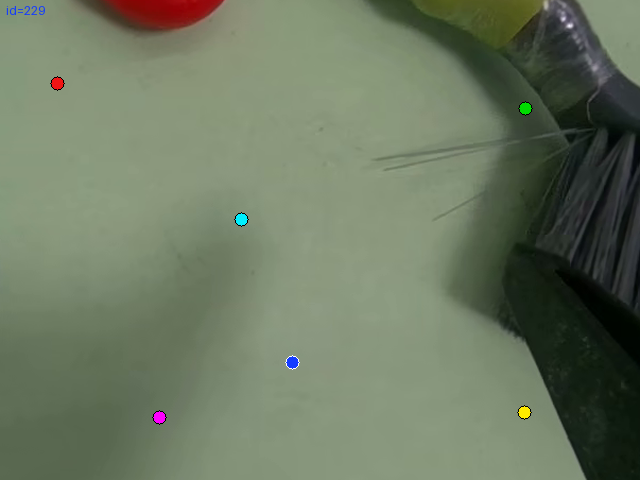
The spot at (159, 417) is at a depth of 18cm.
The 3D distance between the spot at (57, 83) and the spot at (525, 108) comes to 15cm.
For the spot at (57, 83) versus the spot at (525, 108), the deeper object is the spot at (525, 108).
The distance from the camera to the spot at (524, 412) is 22cm.
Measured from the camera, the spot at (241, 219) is 20cm away.
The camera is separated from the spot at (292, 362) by 20cm.
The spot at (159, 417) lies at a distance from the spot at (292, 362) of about 4cm.
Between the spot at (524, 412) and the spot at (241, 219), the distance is 10cm.
